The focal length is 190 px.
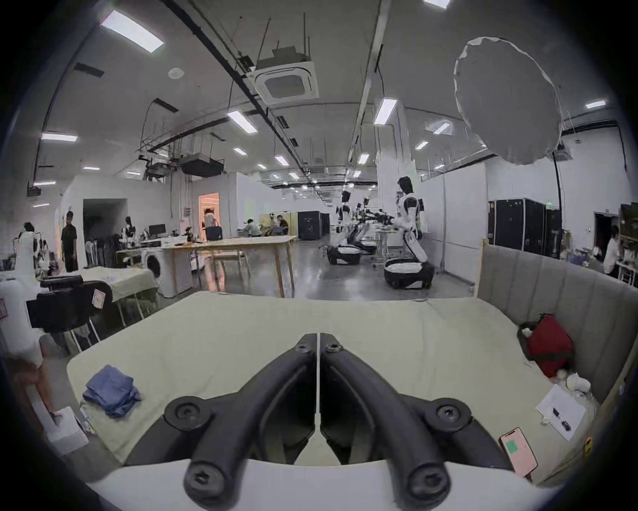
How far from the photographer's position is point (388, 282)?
8.588 ft

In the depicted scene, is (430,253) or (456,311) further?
(430,253)

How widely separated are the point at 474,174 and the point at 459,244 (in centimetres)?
111.9

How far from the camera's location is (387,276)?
2.513 m

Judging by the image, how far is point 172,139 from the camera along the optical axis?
3.684 m

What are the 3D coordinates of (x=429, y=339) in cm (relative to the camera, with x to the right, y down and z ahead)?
(45.4, 34.2, 63.9)

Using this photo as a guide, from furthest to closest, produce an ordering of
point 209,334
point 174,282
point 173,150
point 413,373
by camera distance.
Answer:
point 173,150 → point 174,282 → point 209,334 → point 413,373

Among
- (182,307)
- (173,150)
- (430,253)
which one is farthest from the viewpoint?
(173,150)

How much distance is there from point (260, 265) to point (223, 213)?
3.810m

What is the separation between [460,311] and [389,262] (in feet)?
6.084

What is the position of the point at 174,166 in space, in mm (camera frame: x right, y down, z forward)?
(-5792, -3582, 5523)

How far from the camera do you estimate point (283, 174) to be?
314.63 inches

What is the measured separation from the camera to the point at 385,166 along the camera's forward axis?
210.01 inches

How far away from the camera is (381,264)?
366.9 centimetres

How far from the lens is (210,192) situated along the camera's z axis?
6.594 m

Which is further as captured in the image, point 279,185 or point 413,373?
point 279,185

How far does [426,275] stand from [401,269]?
35.4 centimetres

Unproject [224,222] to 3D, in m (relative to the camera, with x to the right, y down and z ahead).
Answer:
(-3.685, -1.305, 6.715)

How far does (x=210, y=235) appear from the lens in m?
2.391

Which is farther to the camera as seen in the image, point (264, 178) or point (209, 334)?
point (264, 178)

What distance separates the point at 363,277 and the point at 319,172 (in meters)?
6.874

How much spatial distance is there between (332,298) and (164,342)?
1.895 m

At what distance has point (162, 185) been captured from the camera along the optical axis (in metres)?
5.619
